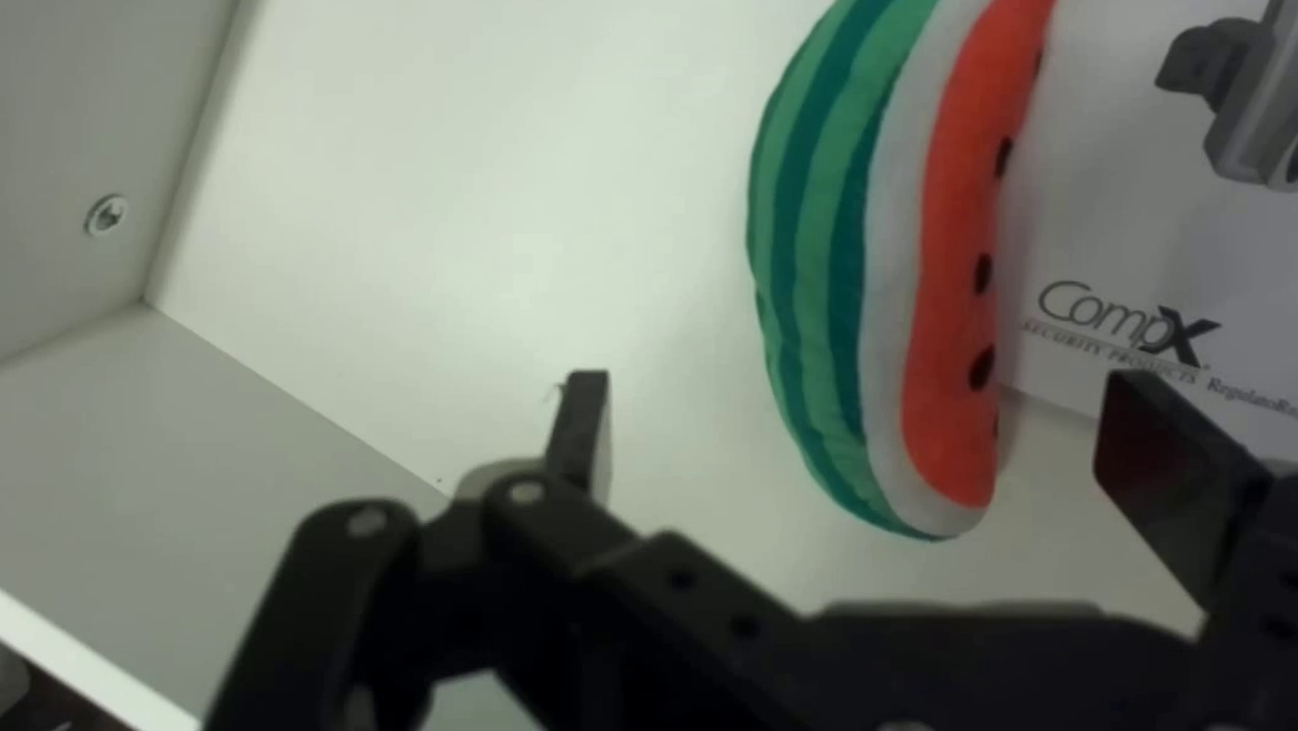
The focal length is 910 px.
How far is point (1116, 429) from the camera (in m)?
0.154
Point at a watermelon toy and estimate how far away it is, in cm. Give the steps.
Pixel: (870, 234)
Endpoints: (747, 189), (998, 223)
Apparent size = sqrt((998 - 747)^2 + (223 - 189)^2) = 253 px
Physical size ≈ 4.6 cm
Distance = focal length * physical size / apparent size = 910 * 4.6 / 253 = 16.5 cm
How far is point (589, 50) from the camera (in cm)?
21.2
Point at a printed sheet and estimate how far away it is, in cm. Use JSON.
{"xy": [1255, 248], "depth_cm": 18.9}
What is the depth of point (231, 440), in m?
0.251
